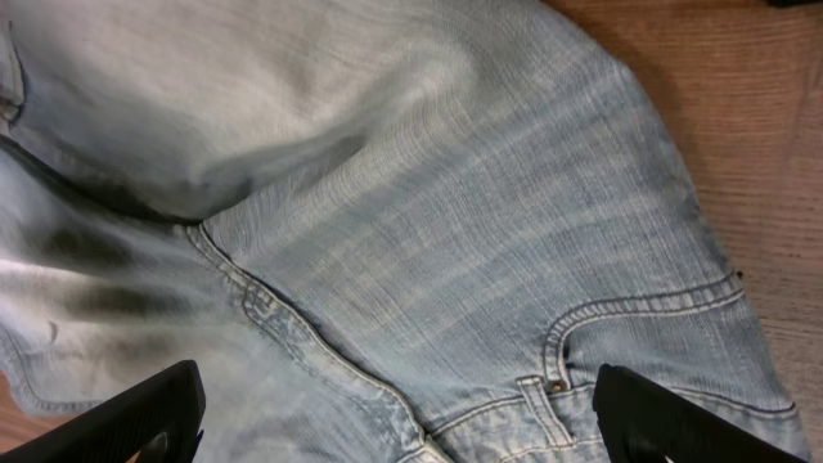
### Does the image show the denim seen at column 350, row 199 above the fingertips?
Yes.

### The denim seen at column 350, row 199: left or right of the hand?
Left, no doubt.

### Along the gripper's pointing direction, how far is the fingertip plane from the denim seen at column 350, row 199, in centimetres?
Looks like 14.6 cm.

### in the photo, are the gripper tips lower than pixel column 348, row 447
No.

